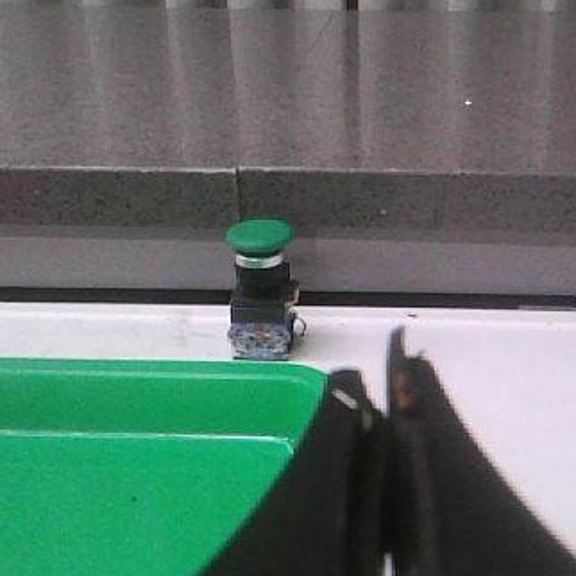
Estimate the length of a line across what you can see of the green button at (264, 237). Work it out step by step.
Actual size ≈ 3.7 cm
Endpoints: (226, 237), (292, 237)
Apparent size = 292 - 226 = 66 px
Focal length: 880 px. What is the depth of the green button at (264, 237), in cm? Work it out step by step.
Depth = focal length · actual size / apparent size = 880 · 3.7 / 66 = 49.3 cm
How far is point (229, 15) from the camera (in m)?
1.03
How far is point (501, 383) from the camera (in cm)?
48.8
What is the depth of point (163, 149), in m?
0.58
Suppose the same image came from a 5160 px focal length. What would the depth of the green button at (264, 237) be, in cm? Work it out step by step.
Depth = focal length · actual size / apparent size = 5160 · 3.7 / 66 = 289.3 cm
